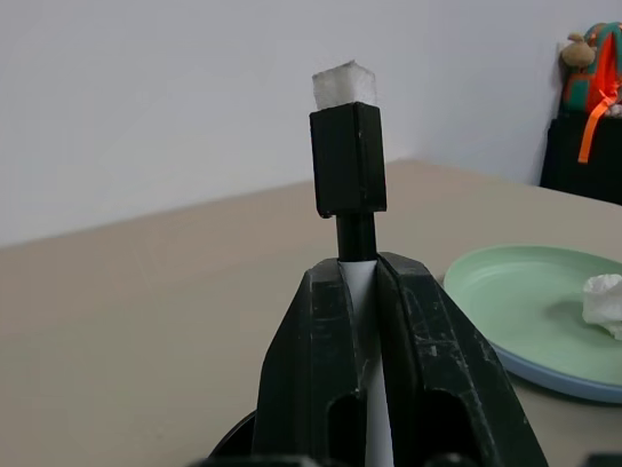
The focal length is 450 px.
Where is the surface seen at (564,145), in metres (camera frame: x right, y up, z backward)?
(0.620, 0.215, -1.088)

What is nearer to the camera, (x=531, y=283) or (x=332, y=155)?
(x=332, y=155)

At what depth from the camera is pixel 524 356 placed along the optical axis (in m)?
0.327

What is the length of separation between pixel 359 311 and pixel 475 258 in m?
0.383

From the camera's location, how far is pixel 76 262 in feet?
1.540

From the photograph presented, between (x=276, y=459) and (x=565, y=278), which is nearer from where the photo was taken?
(x=276, y=459)

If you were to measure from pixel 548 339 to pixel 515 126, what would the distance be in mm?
803

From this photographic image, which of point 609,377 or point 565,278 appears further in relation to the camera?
point 565,278

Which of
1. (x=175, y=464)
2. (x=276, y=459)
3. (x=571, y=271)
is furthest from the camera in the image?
(x=571, y=271)

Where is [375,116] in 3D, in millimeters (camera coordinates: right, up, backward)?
(14, 25, -94)

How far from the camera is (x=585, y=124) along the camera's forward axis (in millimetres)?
1038

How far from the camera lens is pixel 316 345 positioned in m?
0.067

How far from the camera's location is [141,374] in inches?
12.38

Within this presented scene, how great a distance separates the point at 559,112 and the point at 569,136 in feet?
0.220

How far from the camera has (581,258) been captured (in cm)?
43.1

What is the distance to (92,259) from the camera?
0.478 m

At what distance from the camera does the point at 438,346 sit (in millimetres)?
67

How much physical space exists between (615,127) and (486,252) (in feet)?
2.577

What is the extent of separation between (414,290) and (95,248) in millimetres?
495

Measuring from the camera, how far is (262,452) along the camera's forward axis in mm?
62

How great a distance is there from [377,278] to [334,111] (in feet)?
0.117

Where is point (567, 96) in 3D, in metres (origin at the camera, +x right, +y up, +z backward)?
(0.618, 0.330, -1.065)

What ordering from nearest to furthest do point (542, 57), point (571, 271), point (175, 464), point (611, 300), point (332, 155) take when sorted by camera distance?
point (332, 155) < point (175, 464) < point (611, 300) < point (571, 271) < point (542, 57)
